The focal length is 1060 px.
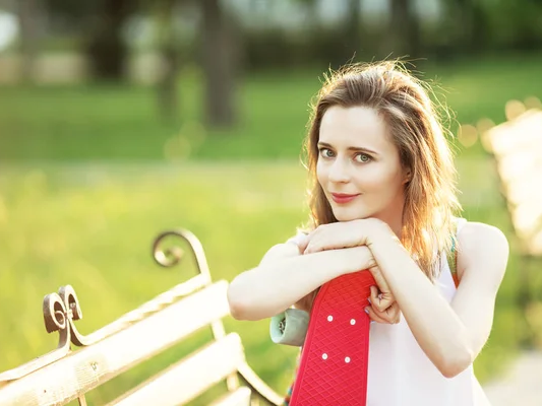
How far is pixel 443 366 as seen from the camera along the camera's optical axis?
2257 mm

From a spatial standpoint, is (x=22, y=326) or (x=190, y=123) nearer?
(x=22, y=326)

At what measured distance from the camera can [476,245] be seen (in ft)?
8.22

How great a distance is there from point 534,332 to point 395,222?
12.8 ft

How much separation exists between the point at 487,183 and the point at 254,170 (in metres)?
3.60

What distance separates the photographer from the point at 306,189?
8.74 feet

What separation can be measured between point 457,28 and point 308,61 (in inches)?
206

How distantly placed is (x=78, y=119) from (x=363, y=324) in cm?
2088

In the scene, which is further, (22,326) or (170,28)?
(170,28)

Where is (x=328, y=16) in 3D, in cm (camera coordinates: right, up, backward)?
(204, 657, -3748)

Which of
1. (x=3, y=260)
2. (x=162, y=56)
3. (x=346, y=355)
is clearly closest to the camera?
(x=346, y=355)

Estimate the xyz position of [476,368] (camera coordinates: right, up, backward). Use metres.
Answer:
(1.07, -0.86, -5.52)

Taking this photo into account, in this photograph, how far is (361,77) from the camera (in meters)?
2.41

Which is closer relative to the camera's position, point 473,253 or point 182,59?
point 473,253

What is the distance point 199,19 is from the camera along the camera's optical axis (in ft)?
65.5

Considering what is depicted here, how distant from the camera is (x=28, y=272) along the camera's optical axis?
7877 millimetres

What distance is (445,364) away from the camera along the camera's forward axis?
2.25m

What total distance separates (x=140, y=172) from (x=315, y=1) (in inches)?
976

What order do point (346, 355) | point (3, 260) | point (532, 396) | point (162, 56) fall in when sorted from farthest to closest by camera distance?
1. point (162, 56)
2. point (3, 260)
3. point (532, 396)
4. point (346, 355)

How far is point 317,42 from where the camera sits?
37171 mm

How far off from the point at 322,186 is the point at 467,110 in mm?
17834

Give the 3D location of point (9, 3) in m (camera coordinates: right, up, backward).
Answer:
(-10.12, 7.74, -41.37)

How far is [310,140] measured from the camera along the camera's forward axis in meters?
2.53
